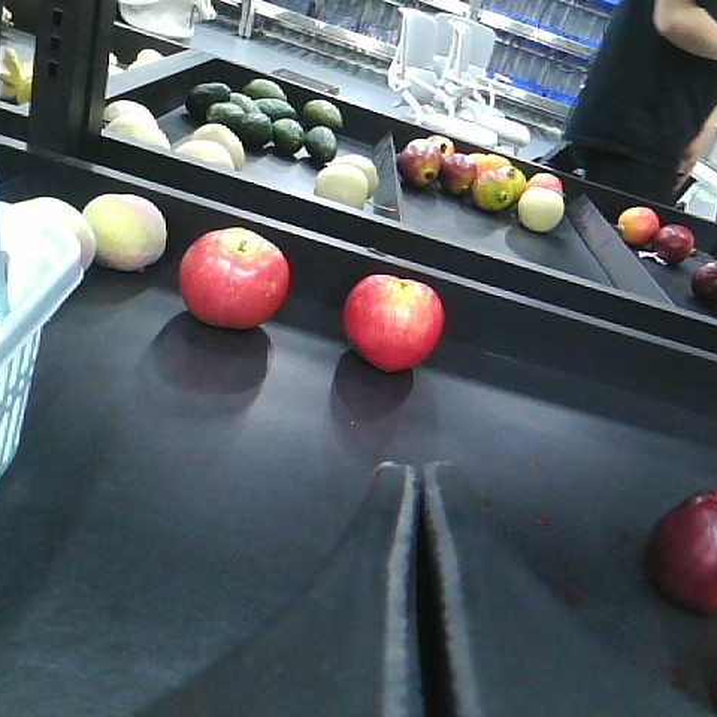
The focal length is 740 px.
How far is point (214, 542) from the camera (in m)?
0.467
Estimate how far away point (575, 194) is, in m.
1.592
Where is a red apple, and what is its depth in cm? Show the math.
Location: (233, 272)
Edges: (179, 277), (290, 277)
Size in the image = 290 - 179 = 111 px
Real size ≈ 9.9 cm
Distance from the camera = focal length × real size / size in the image = 740 × 9.9 / 111 = 66.0 cm
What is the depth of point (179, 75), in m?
1.287
